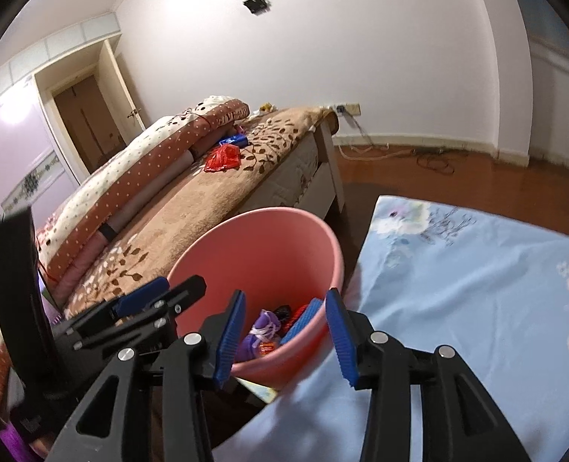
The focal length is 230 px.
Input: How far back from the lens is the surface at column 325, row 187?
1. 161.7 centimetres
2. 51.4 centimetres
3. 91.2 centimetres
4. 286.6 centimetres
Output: 3.
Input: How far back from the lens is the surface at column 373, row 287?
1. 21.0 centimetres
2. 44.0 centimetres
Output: 1.
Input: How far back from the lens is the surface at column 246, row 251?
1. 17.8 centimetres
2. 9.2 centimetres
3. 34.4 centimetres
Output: 3.
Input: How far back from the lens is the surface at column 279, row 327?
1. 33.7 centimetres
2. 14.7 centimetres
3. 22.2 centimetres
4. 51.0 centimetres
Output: 1.
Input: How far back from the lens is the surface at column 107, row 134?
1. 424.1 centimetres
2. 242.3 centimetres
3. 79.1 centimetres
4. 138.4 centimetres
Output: 2.
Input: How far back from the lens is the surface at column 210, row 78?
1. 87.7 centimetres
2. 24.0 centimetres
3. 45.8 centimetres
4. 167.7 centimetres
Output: 4.
